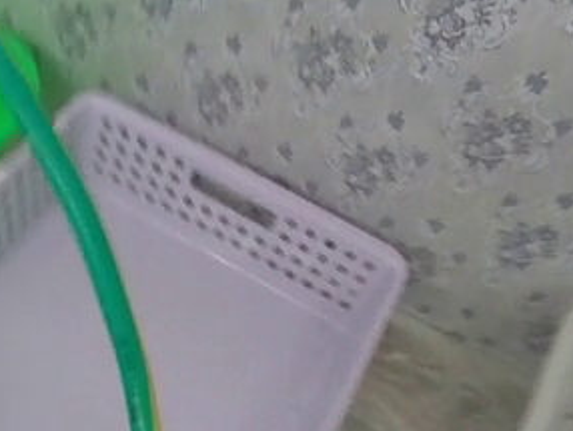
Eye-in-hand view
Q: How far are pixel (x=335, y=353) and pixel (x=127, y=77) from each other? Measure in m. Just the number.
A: 0.250
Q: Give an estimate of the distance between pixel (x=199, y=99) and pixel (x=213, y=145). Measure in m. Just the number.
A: 0.039
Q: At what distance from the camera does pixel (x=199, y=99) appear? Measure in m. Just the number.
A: 0.563
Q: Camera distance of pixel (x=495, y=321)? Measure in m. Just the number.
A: 0.603
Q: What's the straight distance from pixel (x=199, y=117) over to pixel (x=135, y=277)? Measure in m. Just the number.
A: 0.125
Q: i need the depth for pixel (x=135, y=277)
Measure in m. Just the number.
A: 0.552
